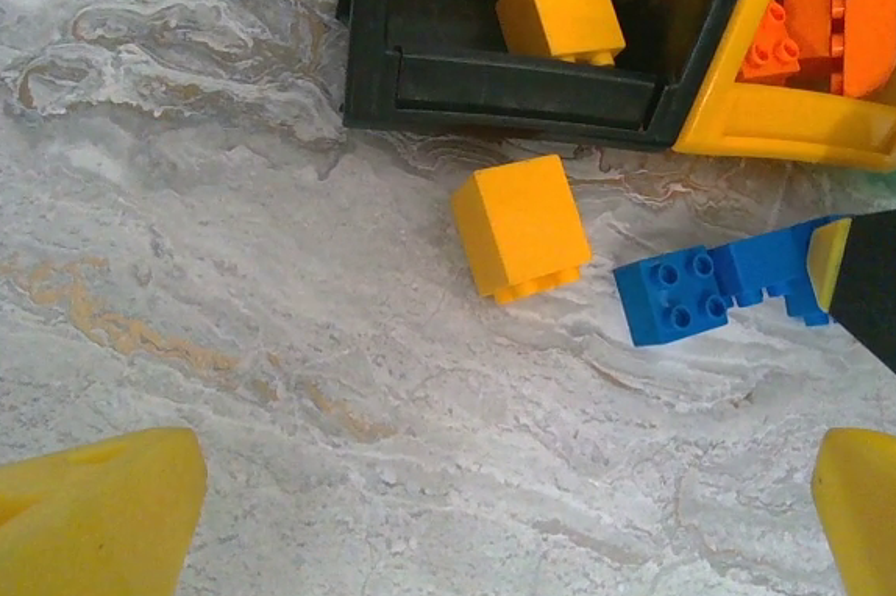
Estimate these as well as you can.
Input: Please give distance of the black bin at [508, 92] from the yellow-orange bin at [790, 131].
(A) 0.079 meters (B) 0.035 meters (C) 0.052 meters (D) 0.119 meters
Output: D
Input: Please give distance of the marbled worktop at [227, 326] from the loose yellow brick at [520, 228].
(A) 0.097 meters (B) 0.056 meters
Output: A
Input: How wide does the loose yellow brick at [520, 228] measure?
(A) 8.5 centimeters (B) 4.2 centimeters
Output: B
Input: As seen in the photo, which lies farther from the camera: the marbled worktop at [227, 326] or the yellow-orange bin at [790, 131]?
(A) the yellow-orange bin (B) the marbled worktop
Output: A
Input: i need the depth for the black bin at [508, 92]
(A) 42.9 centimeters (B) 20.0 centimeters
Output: B
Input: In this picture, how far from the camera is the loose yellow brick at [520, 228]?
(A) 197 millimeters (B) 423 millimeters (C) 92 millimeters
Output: A
